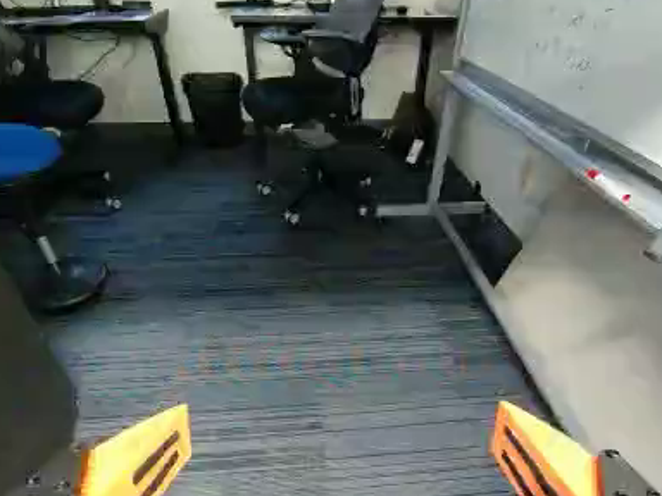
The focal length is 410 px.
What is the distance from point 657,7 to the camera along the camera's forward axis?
2.622 ft

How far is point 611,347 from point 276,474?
92.0cm

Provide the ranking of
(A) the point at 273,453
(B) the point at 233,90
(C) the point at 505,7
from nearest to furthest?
(A) the point at 273,453, (C) the point at 505,7, (B) the point at 233,90

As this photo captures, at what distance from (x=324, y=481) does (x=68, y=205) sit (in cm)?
199.9

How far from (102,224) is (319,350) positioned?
53.36 inches

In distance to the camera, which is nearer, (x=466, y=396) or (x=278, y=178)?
(x=466, y=396)

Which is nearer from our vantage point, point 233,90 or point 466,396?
point 466,396

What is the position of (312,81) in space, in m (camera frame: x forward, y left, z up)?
(2.104, 0.087, 0.764)

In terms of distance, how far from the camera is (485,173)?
7.021ft

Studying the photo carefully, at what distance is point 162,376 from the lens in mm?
1239

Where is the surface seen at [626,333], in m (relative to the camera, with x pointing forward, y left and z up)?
(0.986, -0.728, -0.210)

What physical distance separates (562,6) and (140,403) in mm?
1513

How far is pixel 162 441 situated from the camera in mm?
158

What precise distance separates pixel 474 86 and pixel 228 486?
148.7 centimetres

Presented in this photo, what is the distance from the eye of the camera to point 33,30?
2183mm

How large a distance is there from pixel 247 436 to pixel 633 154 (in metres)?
1.094

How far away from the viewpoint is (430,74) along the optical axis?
295.5 centimetres

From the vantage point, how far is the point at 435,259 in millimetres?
1830

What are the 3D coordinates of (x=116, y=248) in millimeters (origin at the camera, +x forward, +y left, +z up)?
(1859, 958, -10)

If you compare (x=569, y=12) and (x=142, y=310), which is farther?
(x=142, y=310)

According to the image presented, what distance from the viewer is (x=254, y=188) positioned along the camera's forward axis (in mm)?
2423

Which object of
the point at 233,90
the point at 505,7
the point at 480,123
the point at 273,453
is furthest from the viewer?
the point at 233,90

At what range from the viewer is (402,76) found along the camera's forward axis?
10.139 ft
